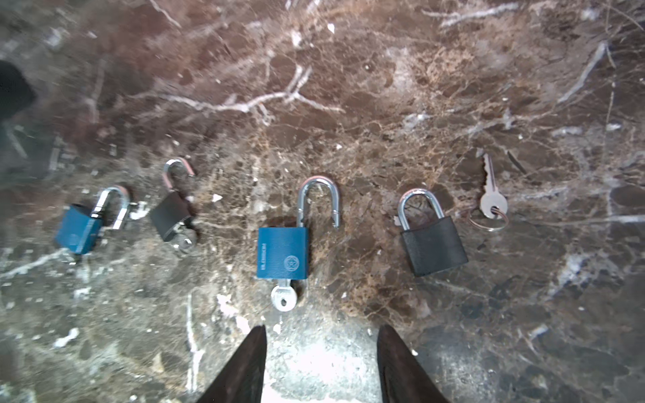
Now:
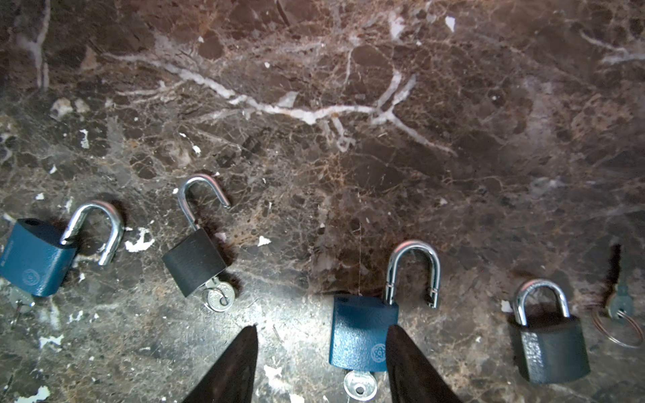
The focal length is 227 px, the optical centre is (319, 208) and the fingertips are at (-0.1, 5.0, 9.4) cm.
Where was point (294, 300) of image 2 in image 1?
[238, 238]
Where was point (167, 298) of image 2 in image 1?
[154, 249]
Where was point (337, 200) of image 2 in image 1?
[264, 159]
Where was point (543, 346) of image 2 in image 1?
[418, 240]
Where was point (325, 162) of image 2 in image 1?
[256, 135]
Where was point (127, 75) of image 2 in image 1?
[138, 106]
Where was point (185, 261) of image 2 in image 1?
[162, 215]
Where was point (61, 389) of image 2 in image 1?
[85, 329]
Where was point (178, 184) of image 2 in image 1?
[164, 167]
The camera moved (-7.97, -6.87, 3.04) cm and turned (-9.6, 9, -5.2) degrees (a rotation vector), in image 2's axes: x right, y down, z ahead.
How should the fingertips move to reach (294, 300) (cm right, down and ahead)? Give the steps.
Match in image 1: (238, 238)
Lens distortion: small
Without the rotation = (238, 238) rotated by (9.6, -9, 5.2) degrees = (195, 191)
Parallax in y = 191 − 300 = -109 px
Pixels from centre = 191 − 208 = -17 px
Depth = (focal length × move down − pixels from centre × move ahead) / parallax = (227 × (-6.87) − (-17) × 3.04) / (-109) = (-1559.49 − (-51.68)) / (-109) = -1507.81 / (-109) = 13.8 cm
Right of the camera ≈ -1.6 cm
Down from the camera ≈ 5.2 cm
Offset = (right, down, depth) − fingertips = (-1.6, 5.2, 13.8) − (-0.1, 5.0, 9.4) = (-1.5, 0.2, 4.4) cm
Is that point where the fingertips would close? no
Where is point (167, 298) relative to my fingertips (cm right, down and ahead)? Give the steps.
Match in image 1: (154, 249)
Lens distortion: small
Without the rotation = (154, 249) rotated by (9.6, -9, 5.2) degrees = (93, 195)
Parallax in y = 195 − 298 = -103 px
Pixels from centre = 195 − 208 = -13 px
Depth = (focal length × move down − pixels from centre × move ahead) / parallax = (227 × (-6.87) − (-13) × 3.04) / (-103) = (-1559.49 − (-39.52)) / (-103) = -1519.97 / (-103) = 14.8 cm
Right of the camera ≈ -10.0 cm
Down from the camera ≈ 5.5 cm
Offset = (right, down, depth) − fingertips = (-10.0, 5.5, 14.8) − (-0.1, 5.0, 9.4) = (-9.9, 0.5, 5.4) cm
Is that point where the fingertips would close? no
